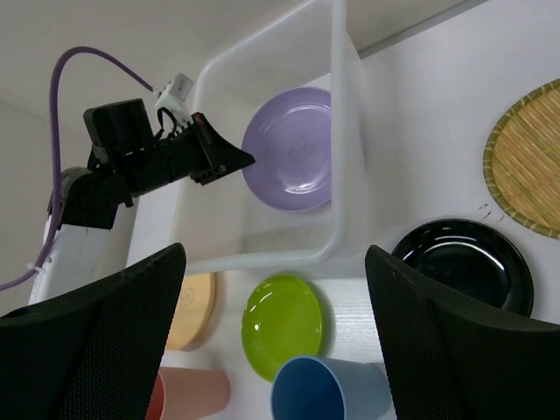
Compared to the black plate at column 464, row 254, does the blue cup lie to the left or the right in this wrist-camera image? left
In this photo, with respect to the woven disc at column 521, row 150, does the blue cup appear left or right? left
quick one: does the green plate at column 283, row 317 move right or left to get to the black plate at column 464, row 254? right
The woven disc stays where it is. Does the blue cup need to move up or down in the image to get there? up
